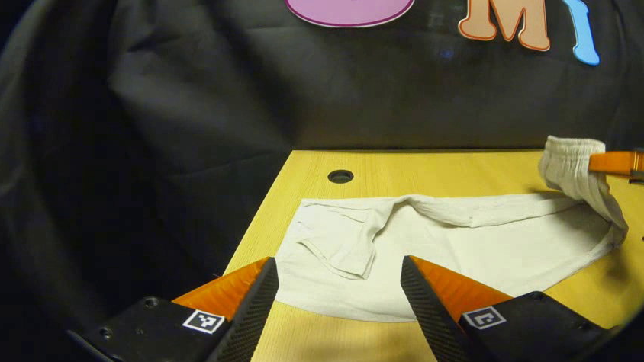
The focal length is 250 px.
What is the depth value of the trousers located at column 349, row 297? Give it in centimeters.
Approximately 23.9 centimeters.
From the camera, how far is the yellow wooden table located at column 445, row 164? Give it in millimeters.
Approximately 505 millimeters.
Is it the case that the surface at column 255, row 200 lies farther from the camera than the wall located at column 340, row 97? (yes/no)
Yes.
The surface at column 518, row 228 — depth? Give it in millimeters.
Approximately 276 millimeters.
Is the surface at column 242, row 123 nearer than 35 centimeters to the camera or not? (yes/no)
No.
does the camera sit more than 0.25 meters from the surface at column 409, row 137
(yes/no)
Yes.
